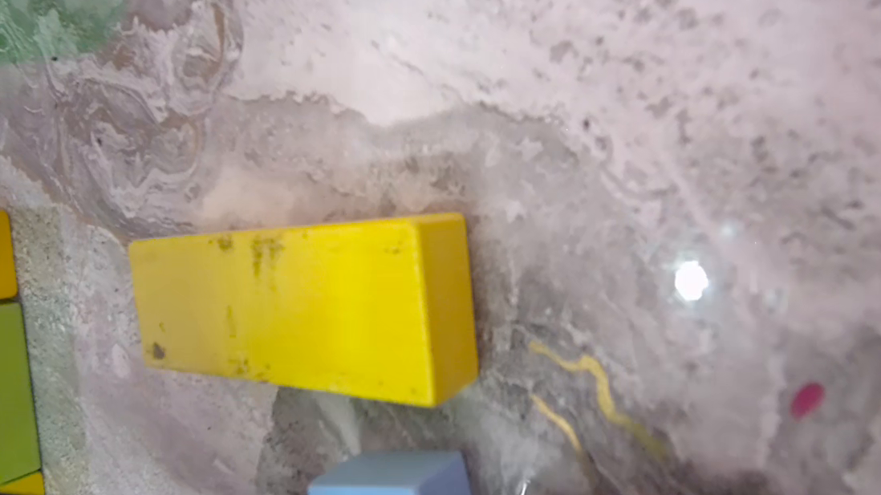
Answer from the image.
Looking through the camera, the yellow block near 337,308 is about 10 centimeters away.
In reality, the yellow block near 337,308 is 3 centimeters wide.
